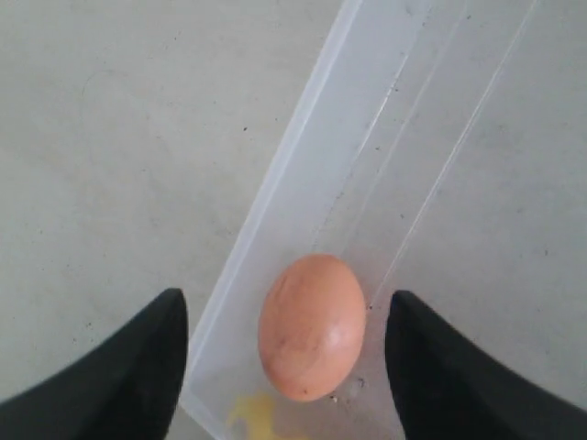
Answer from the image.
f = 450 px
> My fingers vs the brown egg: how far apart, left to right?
0.3 inches right
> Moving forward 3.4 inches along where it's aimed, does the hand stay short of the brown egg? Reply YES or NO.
NO
